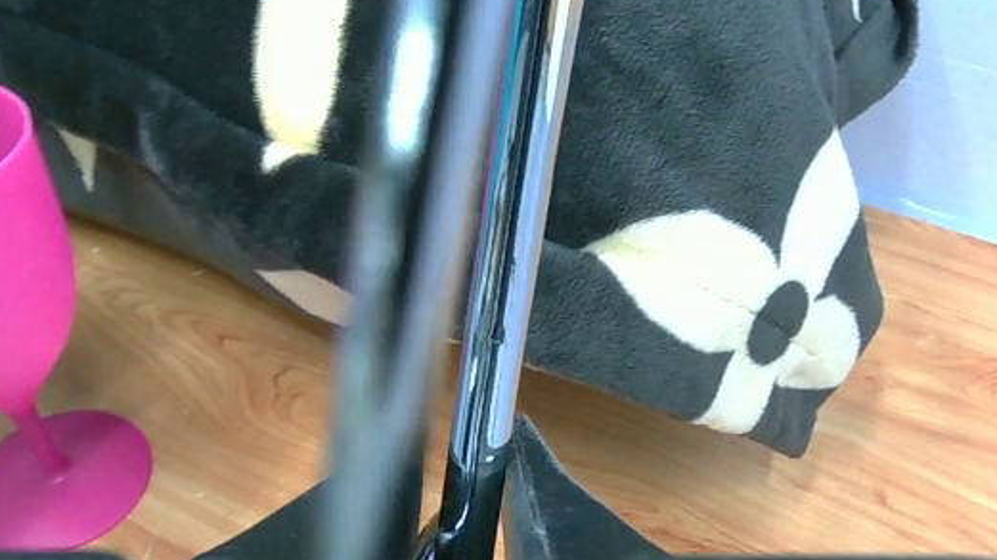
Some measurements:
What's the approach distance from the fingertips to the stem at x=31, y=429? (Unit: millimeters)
Estimated 79 millimetres.

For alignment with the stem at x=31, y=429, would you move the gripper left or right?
Left!

